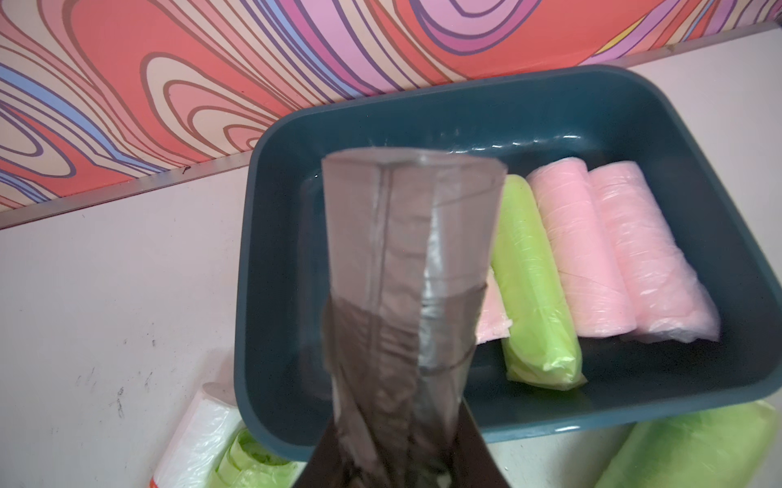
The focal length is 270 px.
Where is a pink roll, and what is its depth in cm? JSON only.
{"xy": [593, 283], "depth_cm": 20.6}
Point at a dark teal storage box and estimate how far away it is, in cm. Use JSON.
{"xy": [596, 114], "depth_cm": 26.9}
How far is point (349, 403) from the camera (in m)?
0.063
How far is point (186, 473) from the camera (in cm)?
18.7
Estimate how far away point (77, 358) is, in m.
0.257
